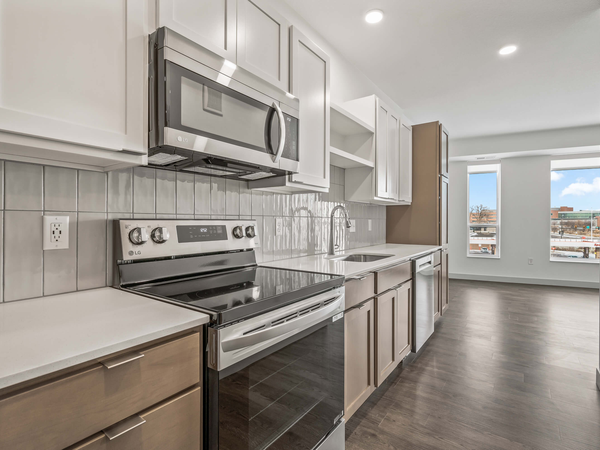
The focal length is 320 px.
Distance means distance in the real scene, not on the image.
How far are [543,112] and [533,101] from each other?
615mm

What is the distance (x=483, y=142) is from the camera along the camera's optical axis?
5953 millimetres

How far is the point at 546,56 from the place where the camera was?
10.2ft

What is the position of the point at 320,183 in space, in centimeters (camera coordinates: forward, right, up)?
(204, 13, 26)

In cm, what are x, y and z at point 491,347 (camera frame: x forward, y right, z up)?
(289, 175, -112)

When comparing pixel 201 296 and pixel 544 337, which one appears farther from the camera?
pixel 544 337

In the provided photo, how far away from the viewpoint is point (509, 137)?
5.74 meters

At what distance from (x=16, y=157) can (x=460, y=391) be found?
2629 millimetres

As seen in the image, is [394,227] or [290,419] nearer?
[290,419]

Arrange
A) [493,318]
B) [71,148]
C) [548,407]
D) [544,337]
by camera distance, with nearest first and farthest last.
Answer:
[71,148] → [548,407] → [544,337] → [493,318]

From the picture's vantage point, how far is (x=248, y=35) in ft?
4.82

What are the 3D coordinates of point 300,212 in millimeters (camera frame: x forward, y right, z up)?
(2340, 6, 93)

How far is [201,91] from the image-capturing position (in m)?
1.24

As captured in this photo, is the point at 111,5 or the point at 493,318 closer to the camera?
the point at 111,5

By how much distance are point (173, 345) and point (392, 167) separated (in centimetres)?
283

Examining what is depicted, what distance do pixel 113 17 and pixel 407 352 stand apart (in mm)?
2659

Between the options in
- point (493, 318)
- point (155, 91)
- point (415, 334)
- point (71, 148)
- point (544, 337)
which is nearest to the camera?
point (71, 148)

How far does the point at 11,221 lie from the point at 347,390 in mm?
1564

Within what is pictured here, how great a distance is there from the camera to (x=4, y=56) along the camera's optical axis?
81cm

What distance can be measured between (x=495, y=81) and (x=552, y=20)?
113 cm

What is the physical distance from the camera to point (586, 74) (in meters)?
3.46

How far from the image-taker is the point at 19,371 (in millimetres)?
591

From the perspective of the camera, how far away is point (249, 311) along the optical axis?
1013 millimetres
